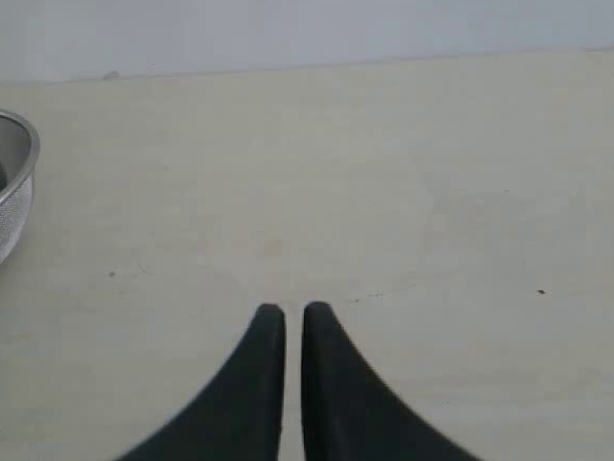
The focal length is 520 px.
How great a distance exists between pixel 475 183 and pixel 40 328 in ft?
1.18

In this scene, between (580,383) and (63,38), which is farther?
(63,38)

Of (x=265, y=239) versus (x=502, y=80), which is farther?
(x=502, y=80)

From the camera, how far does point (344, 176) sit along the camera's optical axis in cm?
47.6

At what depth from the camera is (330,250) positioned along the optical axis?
1.309 feet

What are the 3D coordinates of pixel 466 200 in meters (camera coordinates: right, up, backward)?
(0.135, 0.025, -0.441)

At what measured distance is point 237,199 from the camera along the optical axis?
455 mm

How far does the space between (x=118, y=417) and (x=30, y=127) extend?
23.5cm

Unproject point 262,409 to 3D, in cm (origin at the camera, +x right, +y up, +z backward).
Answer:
(-0.6, -2.5, -7.6)

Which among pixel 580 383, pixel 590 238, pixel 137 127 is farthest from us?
pixel 137 127

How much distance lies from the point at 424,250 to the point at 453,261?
0.02m

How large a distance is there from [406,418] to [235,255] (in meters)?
0.33

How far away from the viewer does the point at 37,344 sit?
0.34 meters

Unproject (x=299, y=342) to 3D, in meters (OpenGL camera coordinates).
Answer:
(-0.002, -0.025, -0.118)

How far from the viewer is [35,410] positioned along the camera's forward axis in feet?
1.00

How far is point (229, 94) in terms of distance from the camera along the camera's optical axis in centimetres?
62.3

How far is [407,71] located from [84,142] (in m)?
0.40

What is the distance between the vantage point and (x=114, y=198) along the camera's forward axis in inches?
18.19

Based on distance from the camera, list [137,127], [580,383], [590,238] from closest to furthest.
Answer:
[580,383] < [590,238] < [137,127]

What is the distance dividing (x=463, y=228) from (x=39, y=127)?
0.46m

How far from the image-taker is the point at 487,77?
628mm

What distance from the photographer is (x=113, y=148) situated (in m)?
0.53

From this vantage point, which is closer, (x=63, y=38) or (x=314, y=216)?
(x=314, y=216)
